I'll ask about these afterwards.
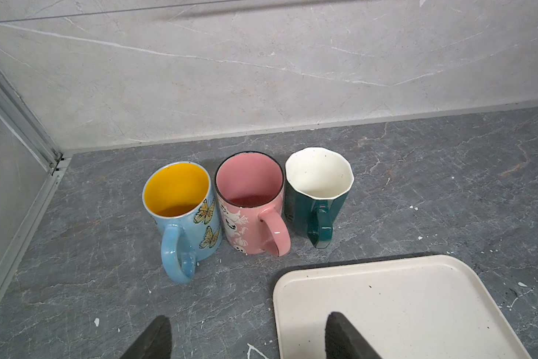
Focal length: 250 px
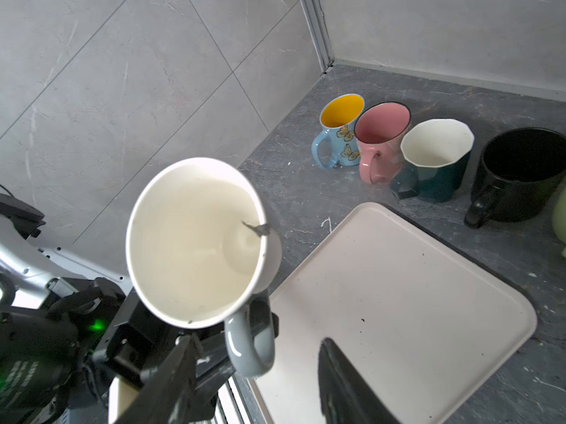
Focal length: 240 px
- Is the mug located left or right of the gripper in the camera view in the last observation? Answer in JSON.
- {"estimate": "right"}
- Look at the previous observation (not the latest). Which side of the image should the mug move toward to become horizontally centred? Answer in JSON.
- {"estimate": "right"}
